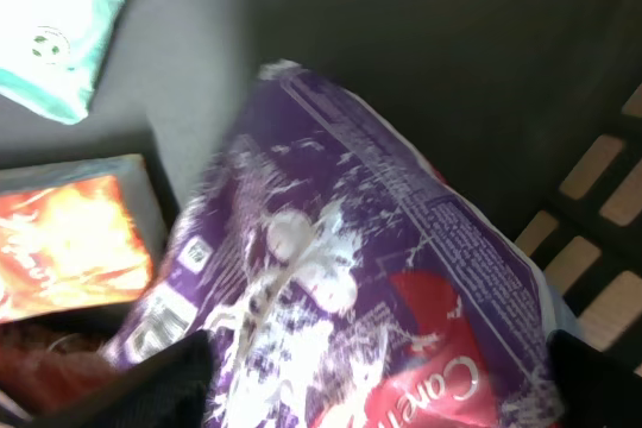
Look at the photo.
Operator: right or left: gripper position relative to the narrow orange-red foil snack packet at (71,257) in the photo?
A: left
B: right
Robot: B
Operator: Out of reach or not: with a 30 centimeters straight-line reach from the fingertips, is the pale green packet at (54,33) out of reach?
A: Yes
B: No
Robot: B
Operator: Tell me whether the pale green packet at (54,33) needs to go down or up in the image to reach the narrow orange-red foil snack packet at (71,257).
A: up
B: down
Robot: B
